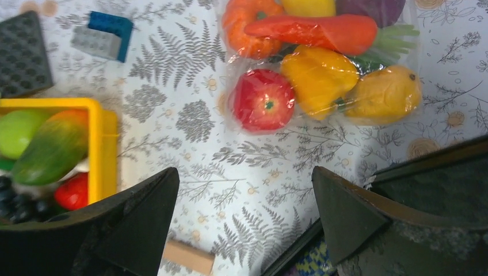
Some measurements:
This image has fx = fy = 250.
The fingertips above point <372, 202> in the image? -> Yes
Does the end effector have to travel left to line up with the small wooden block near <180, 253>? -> Yes
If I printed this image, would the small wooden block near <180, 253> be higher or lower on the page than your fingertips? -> Lower
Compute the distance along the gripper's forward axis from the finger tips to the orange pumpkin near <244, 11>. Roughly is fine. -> 21 centimeters
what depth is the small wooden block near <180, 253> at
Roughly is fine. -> 36 centimeters
